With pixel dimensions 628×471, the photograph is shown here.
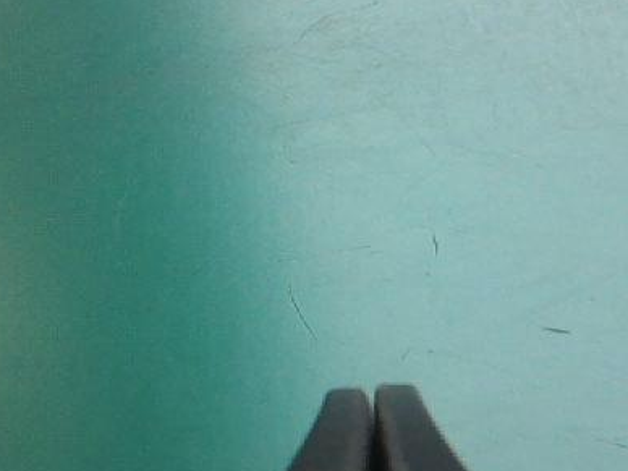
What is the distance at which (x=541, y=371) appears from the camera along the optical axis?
263 millimetres

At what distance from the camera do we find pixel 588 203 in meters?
0.30

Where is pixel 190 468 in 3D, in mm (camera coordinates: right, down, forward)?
(-38, 72, 250)

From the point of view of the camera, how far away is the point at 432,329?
0.892 ft

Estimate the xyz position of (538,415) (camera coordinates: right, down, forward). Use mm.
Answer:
(72, 58, 255)

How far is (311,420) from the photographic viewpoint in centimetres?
25.7

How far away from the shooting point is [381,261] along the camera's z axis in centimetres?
28.6

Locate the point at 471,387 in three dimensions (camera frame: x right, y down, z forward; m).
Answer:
(0.052, 0.050, 0.261)

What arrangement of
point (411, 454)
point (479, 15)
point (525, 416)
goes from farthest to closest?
point (479, 15) > point (525, 416) > point (411, 454)

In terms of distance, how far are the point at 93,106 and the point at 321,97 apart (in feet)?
0.30

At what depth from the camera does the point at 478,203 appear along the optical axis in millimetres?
298

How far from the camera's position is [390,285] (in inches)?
11.05

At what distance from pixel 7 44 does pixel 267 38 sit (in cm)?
10.8

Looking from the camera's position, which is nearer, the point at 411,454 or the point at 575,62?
the point at 411,454

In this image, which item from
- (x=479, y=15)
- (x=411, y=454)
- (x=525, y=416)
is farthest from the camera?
(x=479, y=15)

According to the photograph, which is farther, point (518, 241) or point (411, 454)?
point (518, 241)

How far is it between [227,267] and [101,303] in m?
0.04

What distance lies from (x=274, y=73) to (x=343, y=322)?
0.12 m

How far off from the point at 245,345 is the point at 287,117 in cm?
9.9

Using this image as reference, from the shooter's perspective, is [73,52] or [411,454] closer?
[411,454]

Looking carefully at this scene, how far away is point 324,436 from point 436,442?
1.4 cm

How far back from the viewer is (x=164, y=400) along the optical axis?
0.859 ft

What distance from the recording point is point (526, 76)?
1.085ft
